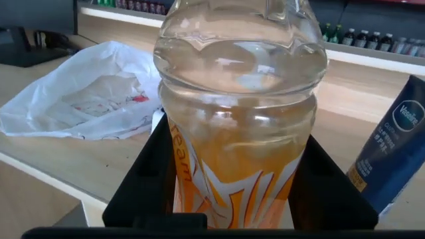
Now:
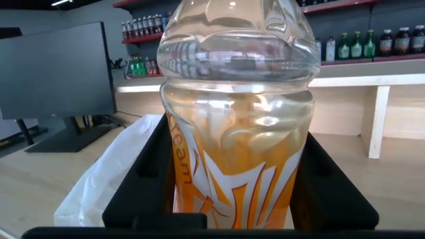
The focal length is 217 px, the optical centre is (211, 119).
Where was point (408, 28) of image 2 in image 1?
[367, 32]
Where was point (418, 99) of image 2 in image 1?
[346, 81]
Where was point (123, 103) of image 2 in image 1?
[84, 30]
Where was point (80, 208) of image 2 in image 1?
[27, 111]
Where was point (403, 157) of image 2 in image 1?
[322, 123]
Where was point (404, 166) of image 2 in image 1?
[319, 129]
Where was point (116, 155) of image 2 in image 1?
[72, 73]
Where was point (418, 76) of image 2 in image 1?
[348, 57]
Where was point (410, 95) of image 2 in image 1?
[342, 76]
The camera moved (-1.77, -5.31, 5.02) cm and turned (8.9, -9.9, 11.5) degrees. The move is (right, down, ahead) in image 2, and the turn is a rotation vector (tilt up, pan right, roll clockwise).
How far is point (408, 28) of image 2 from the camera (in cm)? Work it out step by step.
Match in image 1: (367, 32)
Lens distortion: small
With the camera's turn undone = (367, 32) rotated by (-8.9, 9.9, -11.5) degrees = (399, 25)
Parallax in x = 399 − 408 = -9 px, too small to triangulate
Estimated depth ≈ 151.0 cm
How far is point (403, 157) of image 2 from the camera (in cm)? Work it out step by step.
Match in image 1: (322, 123)
Lens distortion: small
With the camera's turn undone = (322, 123) rotated by (-8.9, 9.9, -11.5) degrees = (377, 130)
Parallax in y = 130 − 157 = -27 px
Pixels from centre = 130 − 119 = 11 px
Depth = (focal length × move down − pixels from centre × move ahead) ÷ parallax = (217 × (-5.31) − 11 × 5.02) ÷ (-27) = (-1152.27 − 55.22) ÷ (-27) = -1207.49 ÷ (-27) = 44.7 cm
